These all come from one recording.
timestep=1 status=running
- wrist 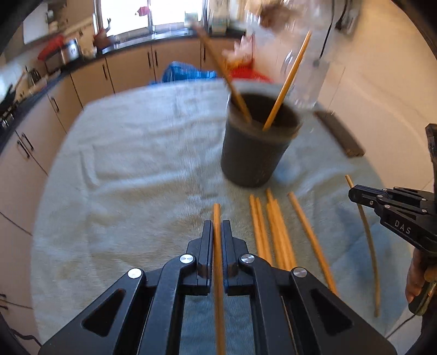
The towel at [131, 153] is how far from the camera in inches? Its depth is about 9.7 inches.
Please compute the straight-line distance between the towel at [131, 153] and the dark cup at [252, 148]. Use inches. roughly 7.6 inches
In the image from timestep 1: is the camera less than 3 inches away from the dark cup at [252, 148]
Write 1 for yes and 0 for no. 0
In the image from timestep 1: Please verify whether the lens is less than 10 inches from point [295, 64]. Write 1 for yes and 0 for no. 1
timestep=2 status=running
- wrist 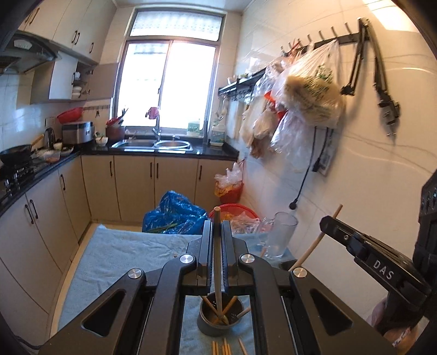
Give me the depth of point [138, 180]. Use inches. That's 52.3 inches.
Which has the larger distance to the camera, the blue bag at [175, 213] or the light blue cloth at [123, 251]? The blue bag is the farther one.
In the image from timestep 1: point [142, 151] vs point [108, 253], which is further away Farther: point [142, 151]
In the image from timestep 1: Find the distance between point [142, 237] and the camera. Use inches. Roughly 6.8 inches from the viewpoint.
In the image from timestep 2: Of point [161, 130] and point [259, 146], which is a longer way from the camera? That would be point [161, 130].
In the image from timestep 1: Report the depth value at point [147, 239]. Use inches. Depth: 6.8 inches.
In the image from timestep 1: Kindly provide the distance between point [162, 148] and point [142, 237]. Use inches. roughly 5.6 inches
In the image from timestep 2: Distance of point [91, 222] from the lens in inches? 53.7 inches from the camera.
